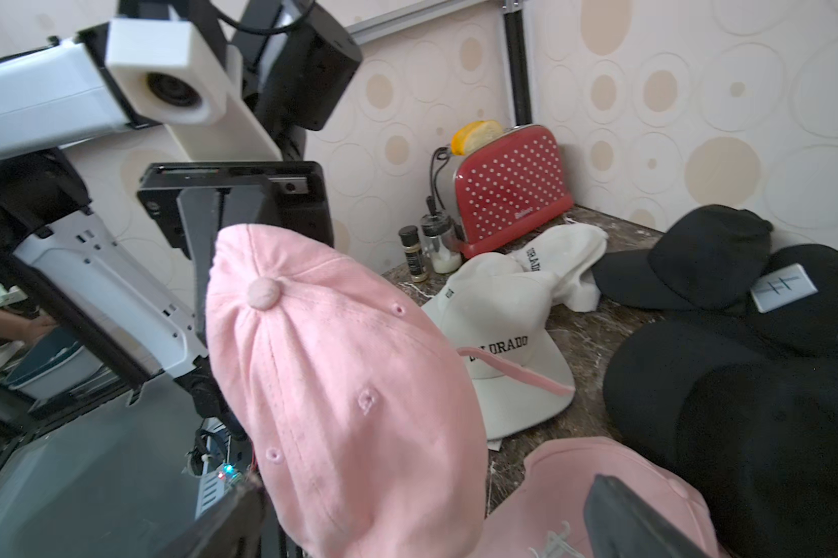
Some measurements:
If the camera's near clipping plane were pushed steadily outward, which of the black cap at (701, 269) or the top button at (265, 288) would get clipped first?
the top button

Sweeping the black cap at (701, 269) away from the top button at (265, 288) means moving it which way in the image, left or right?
right

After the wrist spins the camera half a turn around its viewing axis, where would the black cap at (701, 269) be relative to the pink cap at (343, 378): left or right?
left

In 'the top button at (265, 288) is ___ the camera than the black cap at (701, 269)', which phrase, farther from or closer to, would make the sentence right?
closer to

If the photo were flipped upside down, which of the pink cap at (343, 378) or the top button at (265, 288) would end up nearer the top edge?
the pink cap

